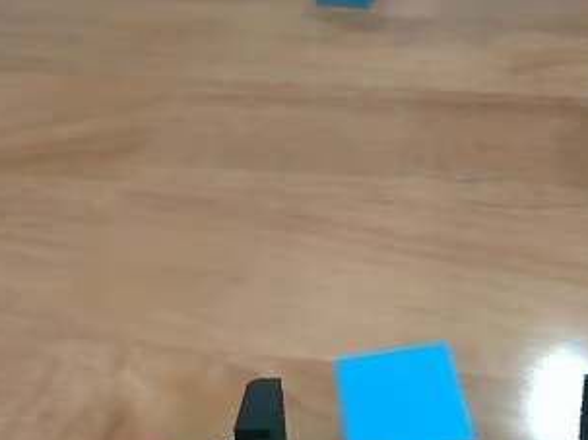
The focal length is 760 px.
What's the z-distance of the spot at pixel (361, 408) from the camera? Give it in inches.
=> 7.2 in
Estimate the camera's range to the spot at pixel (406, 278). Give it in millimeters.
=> 254 mm
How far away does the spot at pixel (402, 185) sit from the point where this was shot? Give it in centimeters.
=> 29.0 cm
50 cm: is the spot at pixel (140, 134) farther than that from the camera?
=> no
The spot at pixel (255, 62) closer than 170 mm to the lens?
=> no
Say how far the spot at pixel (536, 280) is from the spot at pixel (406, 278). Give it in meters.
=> 0.043 m
